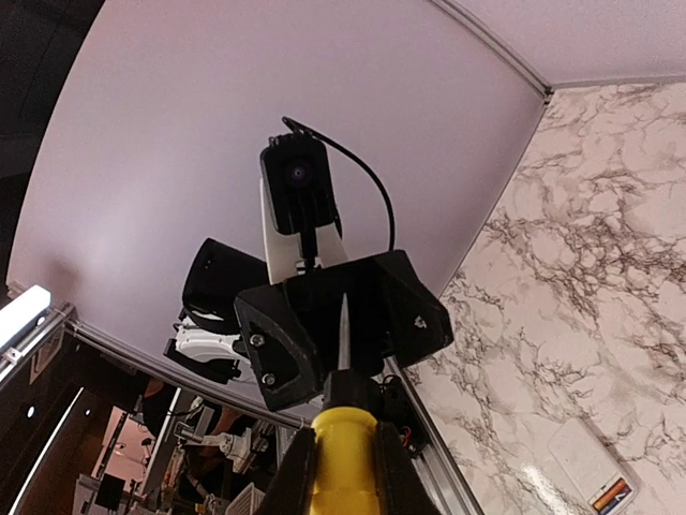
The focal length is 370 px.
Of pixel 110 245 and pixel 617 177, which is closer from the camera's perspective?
pixel 617 177

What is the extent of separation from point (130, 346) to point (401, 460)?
84.9cm

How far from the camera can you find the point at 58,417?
3.913m

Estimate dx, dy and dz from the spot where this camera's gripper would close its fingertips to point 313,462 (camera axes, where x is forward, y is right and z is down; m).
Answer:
(-0.016, -0.007, -0.002)

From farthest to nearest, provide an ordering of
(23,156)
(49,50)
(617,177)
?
(23,156), (49,50), (617,177)

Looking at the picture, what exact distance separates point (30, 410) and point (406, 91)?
210.58 inches

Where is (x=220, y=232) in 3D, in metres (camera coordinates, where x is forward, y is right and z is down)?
(0.720, -0.231, -0.046)

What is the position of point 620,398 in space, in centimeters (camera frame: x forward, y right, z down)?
(31.6, 32.9, 16.5)

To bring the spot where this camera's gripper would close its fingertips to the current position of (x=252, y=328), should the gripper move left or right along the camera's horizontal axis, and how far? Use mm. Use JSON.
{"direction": "left", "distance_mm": 44}

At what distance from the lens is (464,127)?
0.747 metres

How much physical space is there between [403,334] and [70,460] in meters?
5.510

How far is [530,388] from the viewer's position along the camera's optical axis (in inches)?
17.56

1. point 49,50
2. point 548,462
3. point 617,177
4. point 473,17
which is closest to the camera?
point 548,462

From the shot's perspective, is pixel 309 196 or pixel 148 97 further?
pixel 148 97

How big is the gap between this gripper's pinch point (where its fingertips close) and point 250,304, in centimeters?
9.2

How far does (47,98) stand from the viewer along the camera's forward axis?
93.55 inches

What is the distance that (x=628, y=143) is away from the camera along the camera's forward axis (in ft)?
1.436

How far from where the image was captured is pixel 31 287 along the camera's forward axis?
2.201ft

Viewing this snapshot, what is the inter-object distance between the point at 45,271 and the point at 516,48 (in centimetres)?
118.2

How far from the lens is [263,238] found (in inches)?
29.06

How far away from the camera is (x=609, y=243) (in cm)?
42.2

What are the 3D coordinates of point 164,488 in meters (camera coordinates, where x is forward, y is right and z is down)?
(2.798, -1.632, 2.235)

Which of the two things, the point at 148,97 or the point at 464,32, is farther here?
the point at 464,32

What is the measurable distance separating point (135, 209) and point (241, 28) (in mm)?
423

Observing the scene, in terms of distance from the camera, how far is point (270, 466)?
1309 mm

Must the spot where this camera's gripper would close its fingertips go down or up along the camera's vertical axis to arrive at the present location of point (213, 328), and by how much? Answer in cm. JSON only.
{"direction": "down", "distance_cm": 3.9}

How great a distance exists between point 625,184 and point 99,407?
21.208 ft
